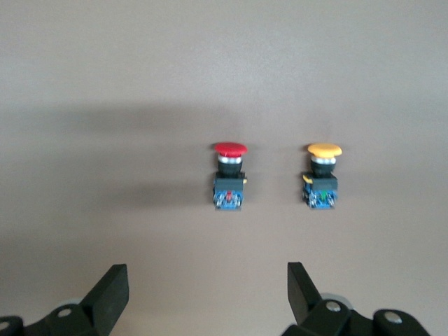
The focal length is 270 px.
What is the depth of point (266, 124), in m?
0.331
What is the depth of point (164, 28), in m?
0.293
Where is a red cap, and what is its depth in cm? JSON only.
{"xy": [229, 150], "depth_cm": 31.0}
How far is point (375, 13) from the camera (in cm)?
30.8
